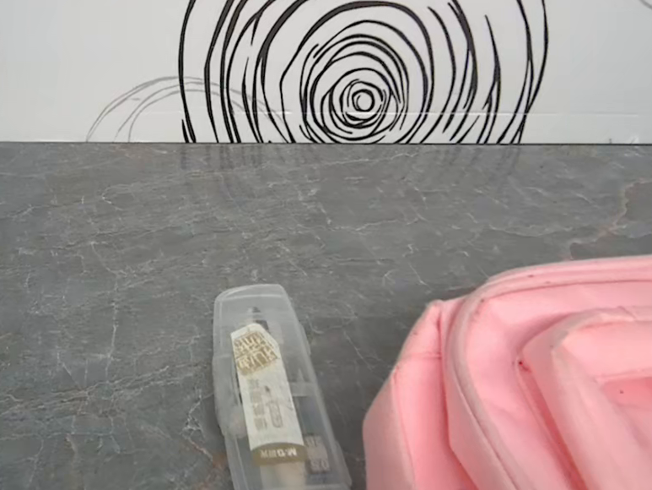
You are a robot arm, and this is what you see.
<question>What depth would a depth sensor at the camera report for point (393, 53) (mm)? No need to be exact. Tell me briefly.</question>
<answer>Roughly 512 mm.</answer>
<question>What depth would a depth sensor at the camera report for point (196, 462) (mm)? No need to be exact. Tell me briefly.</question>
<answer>Roughly 244 mm.</answer>
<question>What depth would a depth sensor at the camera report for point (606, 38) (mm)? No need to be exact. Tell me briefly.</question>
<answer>Roughly 534 mm.</answer>
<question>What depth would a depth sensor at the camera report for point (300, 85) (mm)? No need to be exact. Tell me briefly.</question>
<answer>Roughly 513 mm.</answer>
